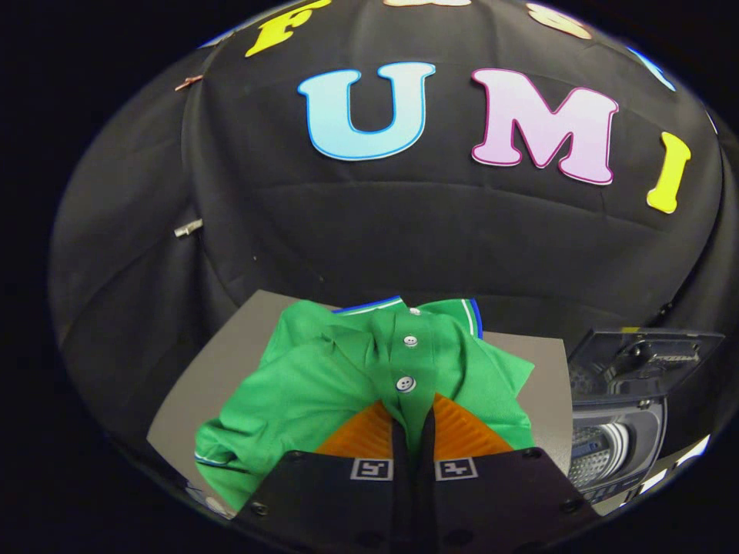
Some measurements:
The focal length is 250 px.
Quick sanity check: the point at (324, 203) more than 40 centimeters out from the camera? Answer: Yes.
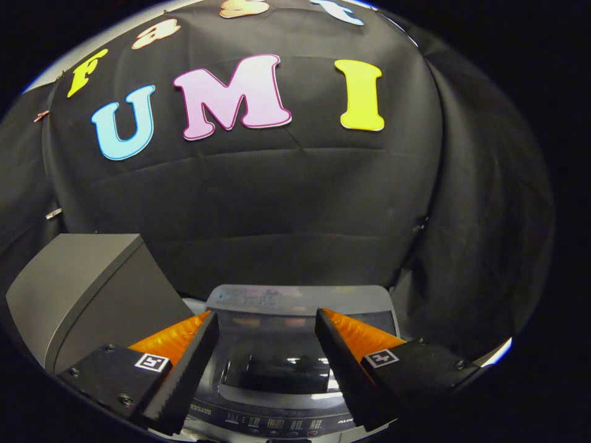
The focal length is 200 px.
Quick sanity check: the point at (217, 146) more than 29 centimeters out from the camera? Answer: Yes.
